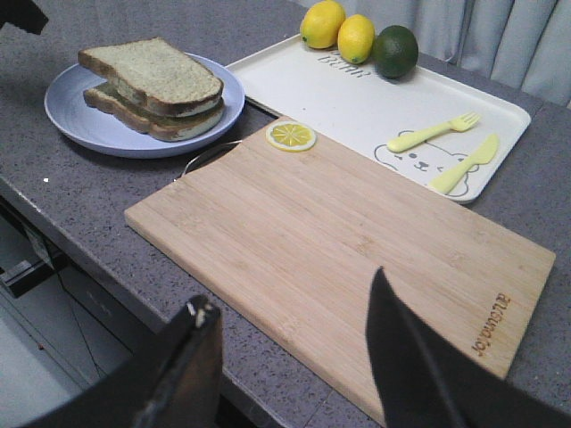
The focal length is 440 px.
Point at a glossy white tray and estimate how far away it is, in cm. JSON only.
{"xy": [356, 103], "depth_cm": 60.6}
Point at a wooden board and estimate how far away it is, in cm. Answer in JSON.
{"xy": [330, 242], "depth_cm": 39.7}
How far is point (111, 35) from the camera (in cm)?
67.7
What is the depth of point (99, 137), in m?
0.491
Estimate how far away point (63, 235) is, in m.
0.398
